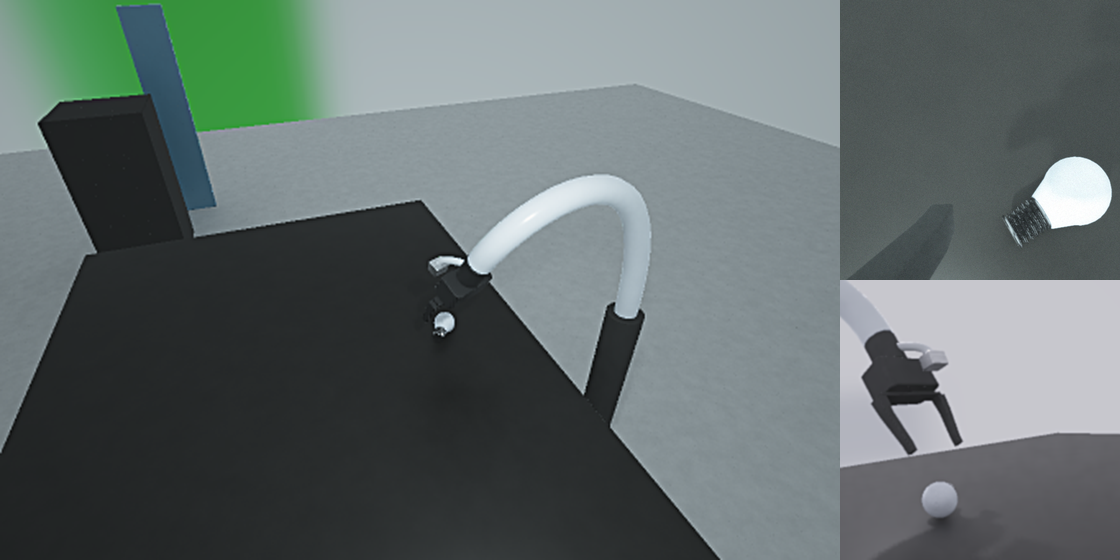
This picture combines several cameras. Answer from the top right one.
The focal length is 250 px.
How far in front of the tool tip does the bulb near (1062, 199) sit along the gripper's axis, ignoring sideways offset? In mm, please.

50 millimeters

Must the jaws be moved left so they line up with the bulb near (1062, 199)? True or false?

false

